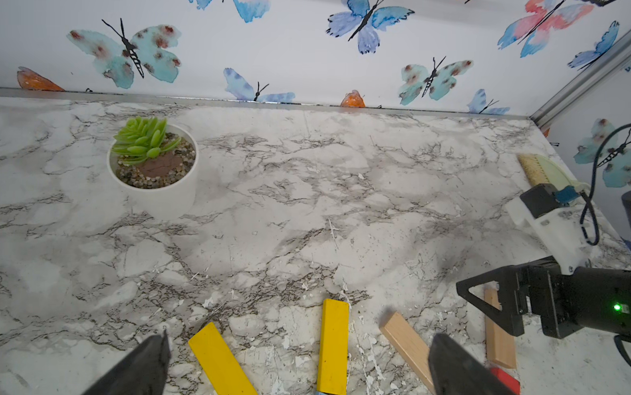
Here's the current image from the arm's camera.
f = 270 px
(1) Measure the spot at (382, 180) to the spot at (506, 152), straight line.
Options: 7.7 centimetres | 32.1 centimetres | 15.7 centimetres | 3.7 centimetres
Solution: 32.1 centimetres
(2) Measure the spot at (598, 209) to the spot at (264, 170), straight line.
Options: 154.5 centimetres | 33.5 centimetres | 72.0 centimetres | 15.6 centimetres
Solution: 72.0 centimetres
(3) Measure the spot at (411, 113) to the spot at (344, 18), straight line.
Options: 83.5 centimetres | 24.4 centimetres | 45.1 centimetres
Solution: 24.4 centimetres
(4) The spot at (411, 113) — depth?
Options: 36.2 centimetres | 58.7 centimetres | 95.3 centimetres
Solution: 58.7 centimetres
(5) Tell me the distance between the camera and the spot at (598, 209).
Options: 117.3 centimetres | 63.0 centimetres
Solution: 63.0 centimetres
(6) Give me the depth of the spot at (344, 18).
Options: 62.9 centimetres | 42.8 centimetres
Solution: 42.8 centimetres
